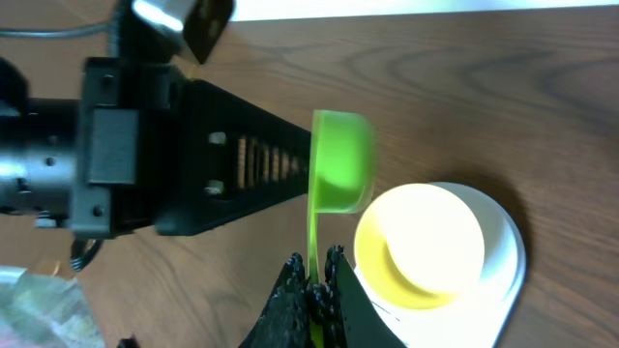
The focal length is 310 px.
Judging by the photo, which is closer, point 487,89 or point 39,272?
point 487,89

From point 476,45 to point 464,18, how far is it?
5.7 cm

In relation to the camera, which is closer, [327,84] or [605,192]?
[605,192]

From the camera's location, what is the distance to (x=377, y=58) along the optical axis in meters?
0.515

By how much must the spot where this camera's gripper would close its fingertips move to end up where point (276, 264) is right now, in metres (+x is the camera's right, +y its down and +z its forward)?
(-0.045, 0.103, 0.377)

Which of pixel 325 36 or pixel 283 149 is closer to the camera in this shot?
pixel 283 149

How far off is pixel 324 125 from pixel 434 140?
33.1cm

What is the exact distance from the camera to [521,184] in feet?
1.094

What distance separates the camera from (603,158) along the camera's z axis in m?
0.304

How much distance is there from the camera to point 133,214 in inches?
4.53

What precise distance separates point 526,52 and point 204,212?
17.18 inches

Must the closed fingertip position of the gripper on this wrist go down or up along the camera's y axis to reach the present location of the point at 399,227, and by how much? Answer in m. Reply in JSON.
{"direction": "down", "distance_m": 0.025}

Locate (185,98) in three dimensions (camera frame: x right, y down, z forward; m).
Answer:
(-0.050, -0.030, 0.128)

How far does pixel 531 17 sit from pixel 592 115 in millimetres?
158

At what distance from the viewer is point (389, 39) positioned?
518 millimetres

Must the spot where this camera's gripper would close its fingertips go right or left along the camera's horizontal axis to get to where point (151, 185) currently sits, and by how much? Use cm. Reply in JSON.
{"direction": "left", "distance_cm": 5.7}

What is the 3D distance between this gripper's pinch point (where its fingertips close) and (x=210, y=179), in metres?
0.062

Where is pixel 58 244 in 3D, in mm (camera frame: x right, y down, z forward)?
(-624, 180, 781)

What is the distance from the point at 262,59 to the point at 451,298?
2.000ft

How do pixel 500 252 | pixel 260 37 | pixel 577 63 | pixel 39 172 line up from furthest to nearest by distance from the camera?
pixel 260 37
pixel 577 63
pixel 500 252
pixel 39 172

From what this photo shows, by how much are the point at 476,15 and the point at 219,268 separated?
21.93 inches

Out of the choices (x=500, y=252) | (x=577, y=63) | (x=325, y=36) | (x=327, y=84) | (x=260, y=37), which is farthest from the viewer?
(x=260, y=37)

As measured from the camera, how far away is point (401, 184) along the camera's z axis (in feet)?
1.343

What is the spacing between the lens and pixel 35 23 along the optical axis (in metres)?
0.631

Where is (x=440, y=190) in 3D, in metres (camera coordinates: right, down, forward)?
(0.126, 0.017, 0.295)

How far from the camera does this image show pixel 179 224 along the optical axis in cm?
12.5

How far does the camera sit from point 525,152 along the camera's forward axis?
0.343 m
